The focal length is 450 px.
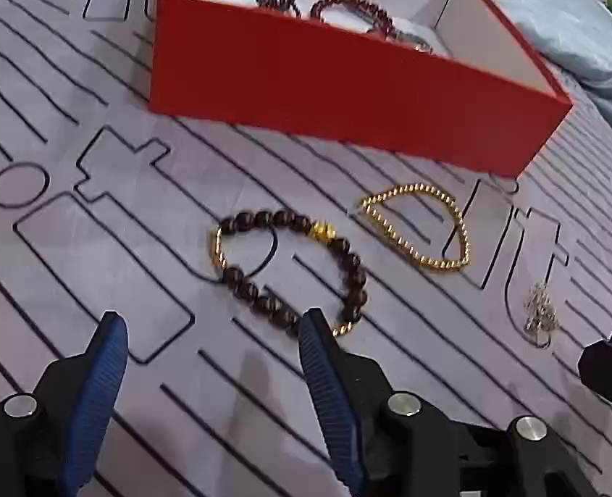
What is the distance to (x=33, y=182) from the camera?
0.517ft

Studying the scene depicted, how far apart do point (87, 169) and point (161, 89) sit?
5.1 centimetres

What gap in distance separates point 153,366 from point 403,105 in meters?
0.162

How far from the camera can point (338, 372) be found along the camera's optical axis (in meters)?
0.096

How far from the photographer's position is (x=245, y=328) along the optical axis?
160 mm

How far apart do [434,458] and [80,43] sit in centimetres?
25.6

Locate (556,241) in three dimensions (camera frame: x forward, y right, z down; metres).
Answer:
(0.249, 0.159, 0.000)

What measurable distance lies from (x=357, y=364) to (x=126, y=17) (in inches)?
9.89

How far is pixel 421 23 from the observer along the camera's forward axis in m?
0.353

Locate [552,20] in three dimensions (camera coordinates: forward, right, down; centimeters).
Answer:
(44.7, 33.0, -26.6)

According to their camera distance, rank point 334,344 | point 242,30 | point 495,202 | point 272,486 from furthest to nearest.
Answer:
point 495,202 → point 242,30 → point 272,486 → point 334,344

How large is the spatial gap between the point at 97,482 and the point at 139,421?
1.01 inches

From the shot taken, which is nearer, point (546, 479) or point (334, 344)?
point (546, 479)

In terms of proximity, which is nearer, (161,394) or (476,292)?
(161,394)

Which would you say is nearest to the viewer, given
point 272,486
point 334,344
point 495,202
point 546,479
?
point 546,479

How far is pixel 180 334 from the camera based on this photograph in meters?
0.150

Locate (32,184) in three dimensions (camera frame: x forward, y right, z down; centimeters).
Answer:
(15.7, -11.2, -2.5)

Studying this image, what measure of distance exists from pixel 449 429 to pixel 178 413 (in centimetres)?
9.3

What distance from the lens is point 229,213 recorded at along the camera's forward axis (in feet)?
0.600

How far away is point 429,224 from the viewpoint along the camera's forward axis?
21.7cm

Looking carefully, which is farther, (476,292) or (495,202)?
(495,202)

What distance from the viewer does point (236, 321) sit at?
0.161 meters

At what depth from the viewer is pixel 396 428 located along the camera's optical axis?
8.0 cm
